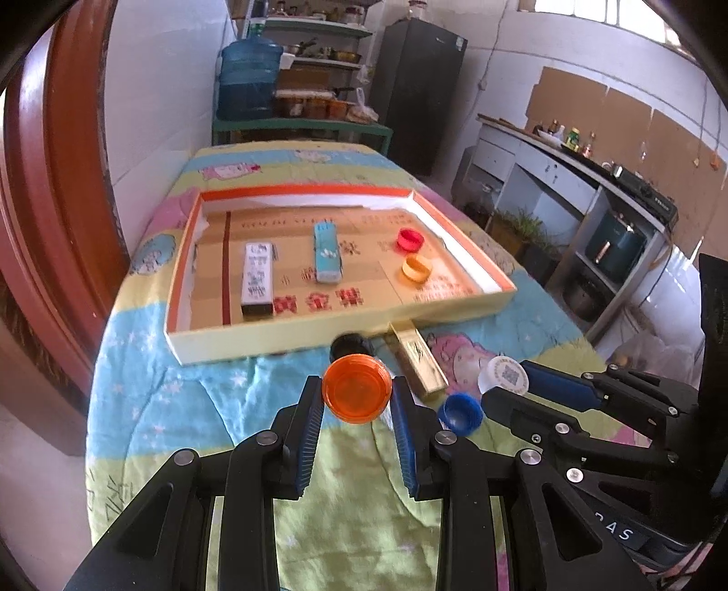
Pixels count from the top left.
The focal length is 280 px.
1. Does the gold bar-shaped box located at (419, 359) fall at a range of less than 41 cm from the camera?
yes
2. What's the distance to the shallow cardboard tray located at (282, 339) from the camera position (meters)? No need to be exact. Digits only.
0.18
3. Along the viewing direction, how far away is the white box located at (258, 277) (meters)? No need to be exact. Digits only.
0.22
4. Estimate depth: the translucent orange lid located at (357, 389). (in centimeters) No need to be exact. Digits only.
12
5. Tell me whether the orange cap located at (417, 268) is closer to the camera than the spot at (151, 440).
no
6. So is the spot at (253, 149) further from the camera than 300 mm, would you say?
yes
